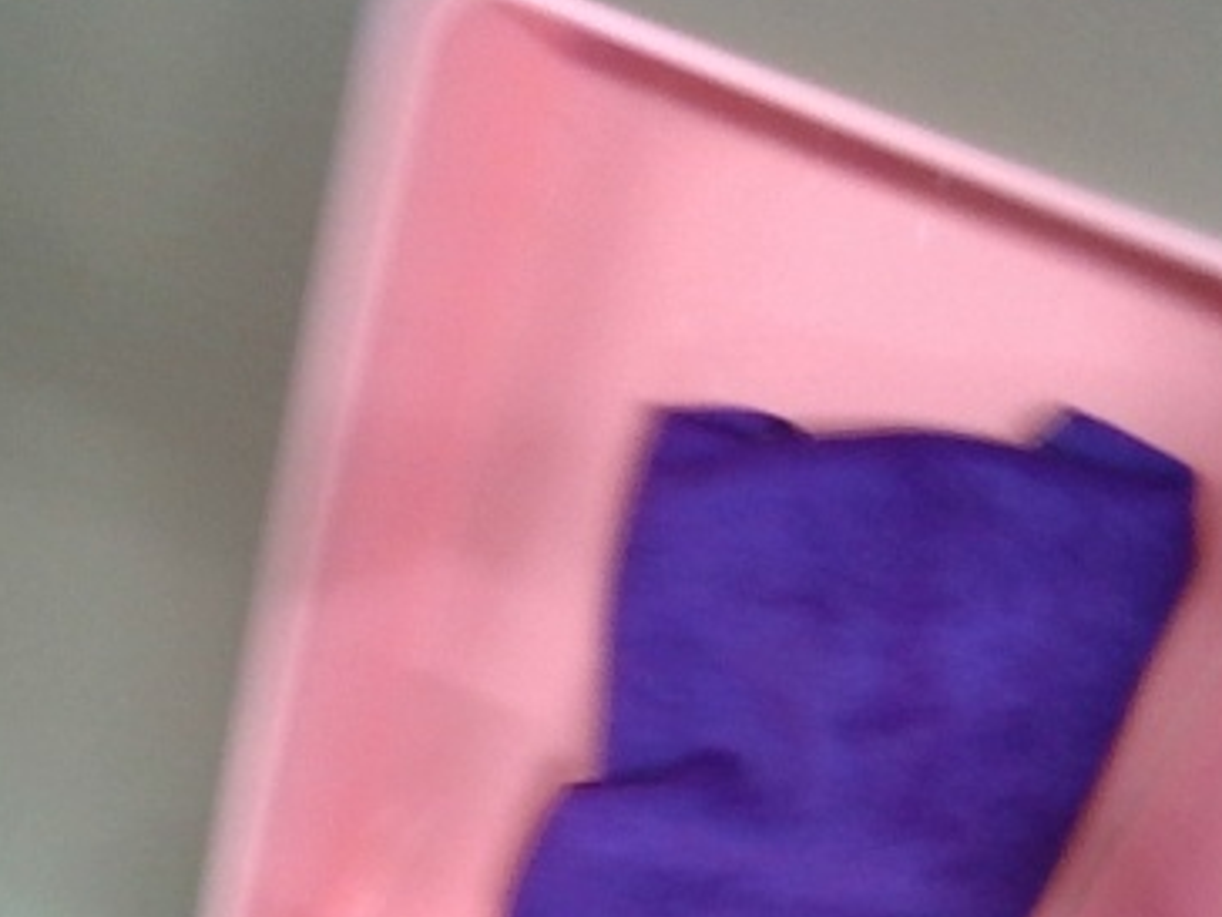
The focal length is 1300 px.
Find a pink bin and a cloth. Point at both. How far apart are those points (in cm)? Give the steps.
Pink bin: pixel (602, 220), depth ≈ 33.6 cm
Cloth: pixel (887, 633), depth ≈ 35.3 cm
Offset in the image plane ≈ 13.1 cm
Depth offset = 35.3 − 33.6 = 1.7 cm
Distance = √(offset in the image plane² + depth offset²) = √(13.1² + 1.7²) = 13.2 cm
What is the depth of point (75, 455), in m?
0.388
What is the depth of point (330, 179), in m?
0.343
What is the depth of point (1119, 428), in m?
0.338
